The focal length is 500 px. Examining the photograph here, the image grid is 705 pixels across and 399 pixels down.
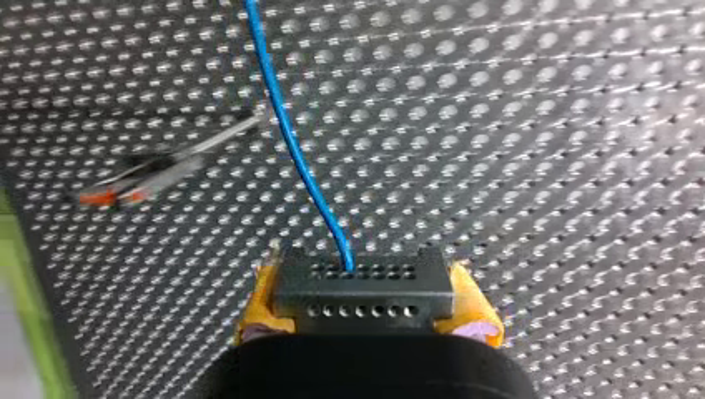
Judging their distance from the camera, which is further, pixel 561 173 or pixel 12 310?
pixel 12 310

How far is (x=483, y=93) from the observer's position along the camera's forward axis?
12.57 inches

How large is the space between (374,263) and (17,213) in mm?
448

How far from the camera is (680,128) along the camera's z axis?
0.990ft

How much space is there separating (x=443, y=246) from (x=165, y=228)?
0.230m

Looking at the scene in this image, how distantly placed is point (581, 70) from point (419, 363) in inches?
10.75

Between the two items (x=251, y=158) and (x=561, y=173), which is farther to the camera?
(x=251, y=158)

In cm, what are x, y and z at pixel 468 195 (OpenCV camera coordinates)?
(7.9, -1.3, 34.9)

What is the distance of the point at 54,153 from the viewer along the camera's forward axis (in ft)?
1.370

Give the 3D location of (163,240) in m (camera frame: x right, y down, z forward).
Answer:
(-0.163, 0.023, 0.429)

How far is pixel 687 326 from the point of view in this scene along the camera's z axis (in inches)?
13.76

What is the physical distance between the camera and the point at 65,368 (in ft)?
1.729

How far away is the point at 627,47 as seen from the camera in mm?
291

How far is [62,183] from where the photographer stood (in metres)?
0.428

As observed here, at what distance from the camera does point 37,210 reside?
0.447 metres

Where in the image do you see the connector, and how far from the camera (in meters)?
[363,295], 0.119 meters

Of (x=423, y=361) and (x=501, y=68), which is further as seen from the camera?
(x=501, y=68)

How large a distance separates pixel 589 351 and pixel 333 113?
257 millimetres
